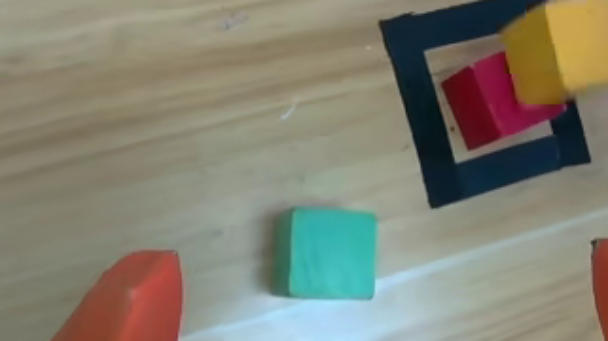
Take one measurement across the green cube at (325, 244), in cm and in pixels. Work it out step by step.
Real size ~ 4.0 cm
Edges: (325, 209), (325, 298)
Apparent size = 298 - 209 = 89 px
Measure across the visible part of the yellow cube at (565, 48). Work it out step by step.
Real size ~ 4.2 cm
Edges: (552, 0), (577, 92)
Apparent size = sqrt((577 - 552)**2 + (92 - 0)**2) = 95 px
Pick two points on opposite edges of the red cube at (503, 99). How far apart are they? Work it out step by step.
Real size ~ 3.9 cm
Edges: (486, 57), (516, 131)
Apparent size = sqrt((516 - 486)**2 + (131 - 57)**2) = 80 px
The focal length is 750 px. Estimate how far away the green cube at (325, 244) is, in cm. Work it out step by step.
Distance = focal length * real size / apparent size = 750 * 4.0 / 89 = 33.7 cm
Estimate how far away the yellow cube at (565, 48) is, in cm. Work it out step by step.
Distance = focal length * real size / apparent size = 750 * 4.2 / 95 = 33.2 cm
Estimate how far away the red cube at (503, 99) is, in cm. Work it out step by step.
Distance = focal length * real size / apparent size = 750 * 3.9 / 80 = 36.6 cm
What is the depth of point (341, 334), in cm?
37.9
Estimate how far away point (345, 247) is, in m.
0.34
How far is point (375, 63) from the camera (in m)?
0.39
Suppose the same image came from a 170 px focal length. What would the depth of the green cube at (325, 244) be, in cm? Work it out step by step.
Distance = focal length * real size / apparent size = 170 * 4.0 / 89 = 7.6 cm
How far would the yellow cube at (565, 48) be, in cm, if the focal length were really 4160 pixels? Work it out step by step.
Distance = focal length * real size / apparent size = 4160 * 4.2 / 95 = 183.9 cm
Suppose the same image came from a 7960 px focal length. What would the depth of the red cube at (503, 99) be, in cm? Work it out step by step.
Distance = focal length * real size / apparent size = 7960 * 3.9 / 80 = 388.1 cm
